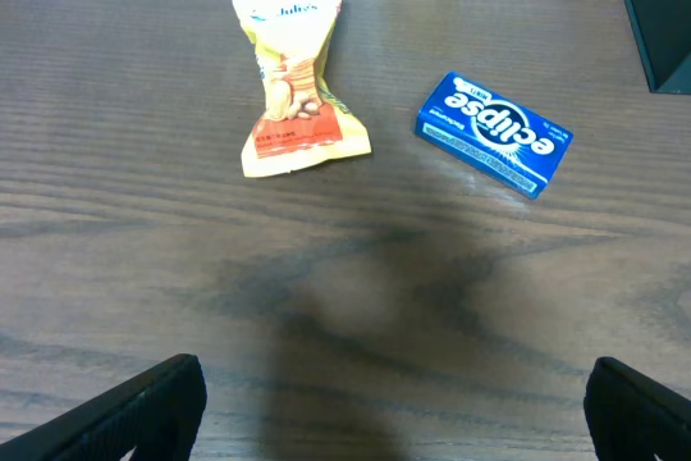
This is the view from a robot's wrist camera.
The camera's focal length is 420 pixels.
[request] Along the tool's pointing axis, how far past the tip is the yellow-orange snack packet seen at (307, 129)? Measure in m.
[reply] Approximately 0.141 m
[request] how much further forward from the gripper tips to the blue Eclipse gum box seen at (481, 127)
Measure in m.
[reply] Approximately 0.147 m
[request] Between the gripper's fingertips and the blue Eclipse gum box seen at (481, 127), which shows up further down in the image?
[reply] The gripper's fingertips
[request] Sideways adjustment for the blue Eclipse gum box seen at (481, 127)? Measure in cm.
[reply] Right 4.7 cm
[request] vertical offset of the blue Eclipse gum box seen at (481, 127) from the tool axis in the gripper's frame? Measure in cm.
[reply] Up 2.6 cm
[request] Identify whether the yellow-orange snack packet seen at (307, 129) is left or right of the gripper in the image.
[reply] Left
